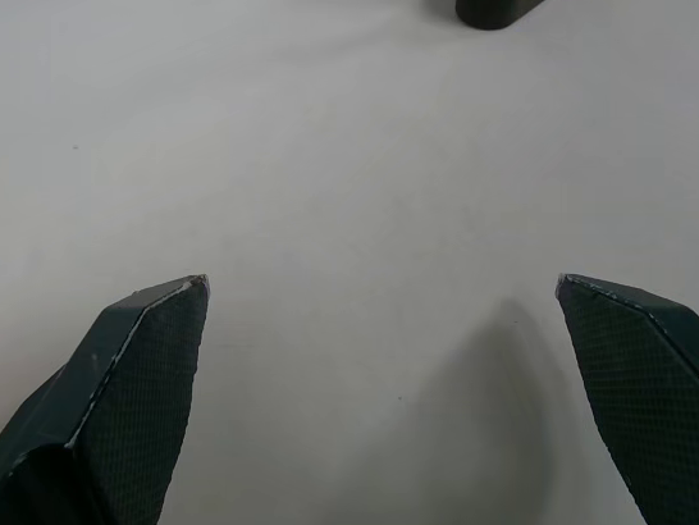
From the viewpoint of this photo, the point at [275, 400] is 3.9 inches away.
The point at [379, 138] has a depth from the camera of 5.5 inches.
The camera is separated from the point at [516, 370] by 4.0 inches.
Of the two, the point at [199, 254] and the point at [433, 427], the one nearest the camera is the point at [433, 427].
